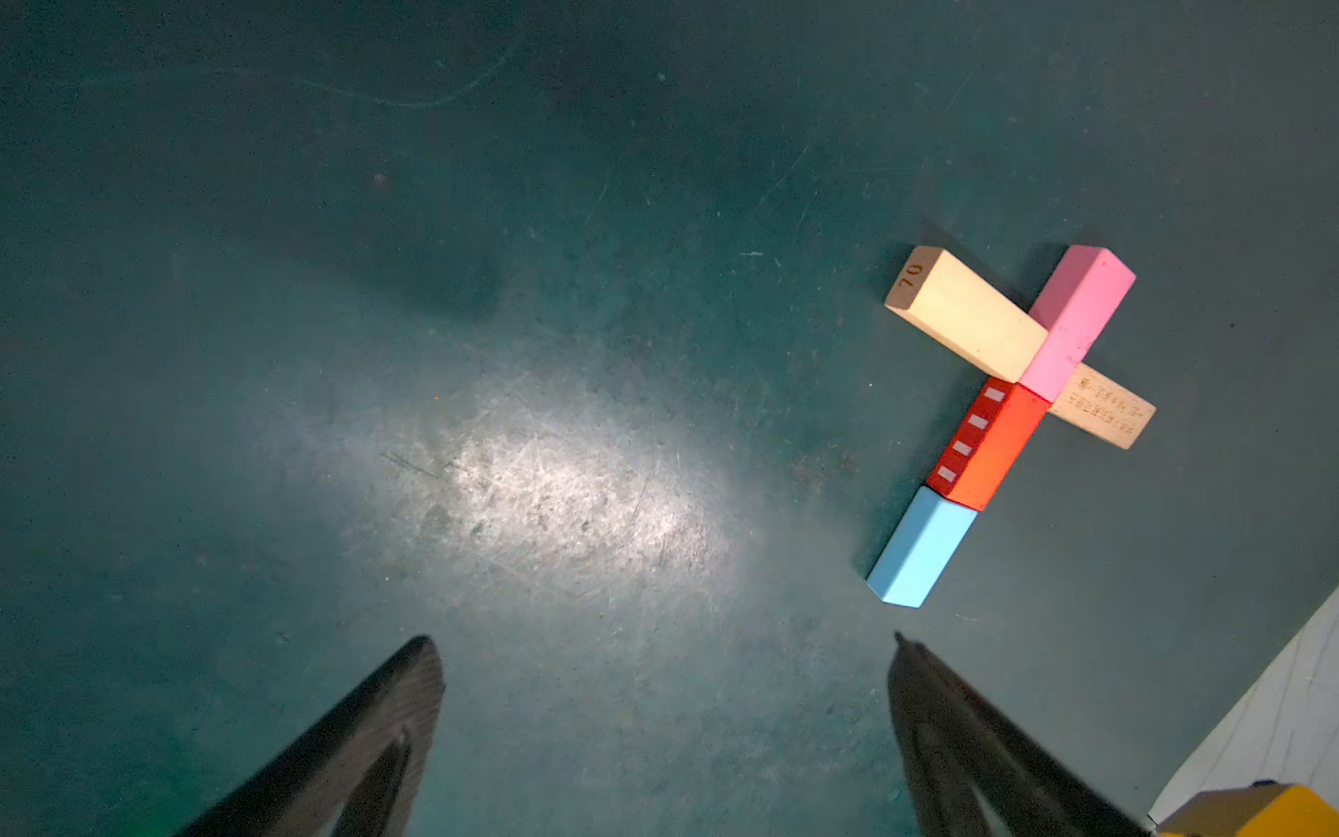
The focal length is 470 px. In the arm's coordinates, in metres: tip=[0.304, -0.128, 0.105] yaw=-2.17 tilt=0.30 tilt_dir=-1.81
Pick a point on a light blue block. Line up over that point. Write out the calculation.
Light blue block: at (936, 521)
Spot straight below the gripper: (596, 463)
Offset right in the picture ≈ 0.154 m
Offset up in the picture ≈ -0.043 m
Picture right, in the arm's axes = (cos(yaw), sin(yaw)) = (cos(-2.17), sin(-2.17)) = (-0.564, -0.826)
Picture up, in the arm's axes = (-sin(yaw), cos(yaw)) = (0.826, -0.564)
Move = offset right * picture right + offset up * picture up = 0.154 * (-0.564, -0.826) + (-0.043) * (0.826, -0.564) = (-0.122, -0.103) m
New position = tip + move = (0.304, -0.128) + (-0.122, -0.103) = (0.182, -0.231) m
Distance to move = sqrt((-0.122)^2 + (-0.103)^2) = 0.160 m
Lined up to begin with (within 0.02 m)? 0.160 >= 0.02, so no
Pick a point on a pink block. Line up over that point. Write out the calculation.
Pink block: at (1085, 289)
Spot straight below the gripper: (596, 463)
Offset right in the picture ≈ 0.202 m
Offset up in the picture ≈ 0.055 m
Picture right, in the arm's axes = (cos(yaw), sin(yaw)) = (cos(-2.17), sin(-2.17)) = (-0.564, -0.826)
Picture up, in the arm's axes = (-sin(yaw), cos(yaw)) = (0.826, -0.564)
Move = offset right * picture right + offset up * picture up = 0.202 * (-0.564, -0.826) + 0.055 * (0.826, -0.564) = (-0.068, -0.198) m
New position = tip + move = (0.304, -0.128) + (-0.068, -0.198) = (0.236, -0.326) m
Distance to move = sqrt((-0.068)^2 + (-0.198)^2) = 0.209 m
Lined up to begin with (within 0.02 m)? 0.209 >= 0.02, so no
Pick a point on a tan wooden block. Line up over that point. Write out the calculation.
Tan wooden block: at (941, 298)
Spot straight below the gripper: (596, 463)
Offset right in the picture ≈ 0.132 m
Offset up in the picture ≈ 0.054 m
Picture right, in the arm's axes = (cos(yaw), sin(yaw)) = (cos(-2.17), sin(-2.17)) = (-0.564, -0.826)
Picture up, in the arm's axes = (-sin(yaw), cos(yaw)) = (0.826, -0.564)
Move = offset right * picture right + offset up * picture up = 0.132 * (-0.564, -0.826) + 0.054 * (0.826, -0.564) = (-0.030, -0.139) m
New position = tip + move = (0.304, -0.128) + (-0.030, -0.139) = (0.274, -0.267) m
Distance to move = sqrt((-0.030)^2 + (-0.139)^2) = 0.142 m
Lined up to begin with (within 0.02 m)? 0.142 >= 0.02, so no
